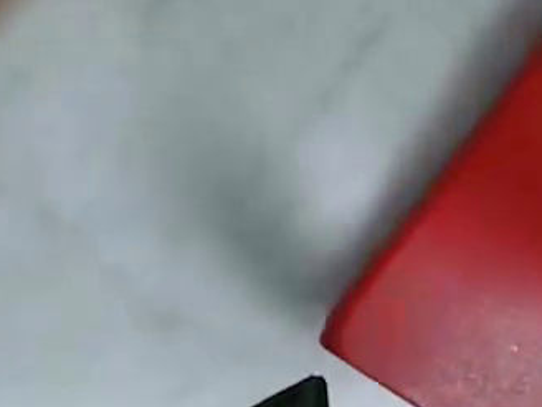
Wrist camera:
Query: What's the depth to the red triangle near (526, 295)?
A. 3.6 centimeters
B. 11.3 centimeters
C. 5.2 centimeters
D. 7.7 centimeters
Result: B
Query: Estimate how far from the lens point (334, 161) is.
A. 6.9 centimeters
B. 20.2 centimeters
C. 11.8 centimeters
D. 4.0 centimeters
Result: C
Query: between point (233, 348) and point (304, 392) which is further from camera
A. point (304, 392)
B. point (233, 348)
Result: B
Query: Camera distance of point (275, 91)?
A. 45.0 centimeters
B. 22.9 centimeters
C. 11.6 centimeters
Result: C
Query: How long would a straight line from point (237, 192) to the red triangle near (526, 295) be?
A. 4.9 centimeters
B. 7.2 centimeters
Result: A
